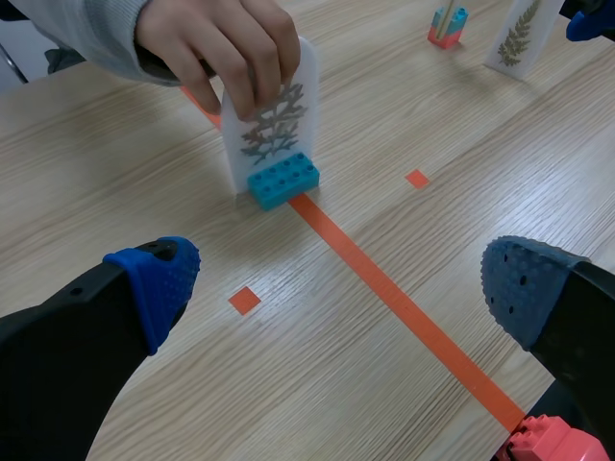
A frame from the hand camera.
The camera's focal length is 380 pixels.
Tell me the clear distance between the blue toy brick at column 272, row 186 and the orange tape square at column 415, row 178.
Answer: 0.094 meters
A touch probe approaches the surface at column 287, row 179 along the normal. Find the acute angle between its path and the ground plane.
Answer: 80 degrees
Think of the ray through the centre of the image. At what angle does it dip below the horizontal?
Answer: 58 degrees
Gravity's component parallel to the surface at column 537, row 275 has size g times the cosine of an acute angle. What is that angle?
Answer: 5 degrees
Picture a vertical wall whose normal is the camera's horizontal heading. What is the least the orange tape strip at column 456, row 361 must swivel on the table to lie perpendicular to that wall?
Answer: 42 degrees
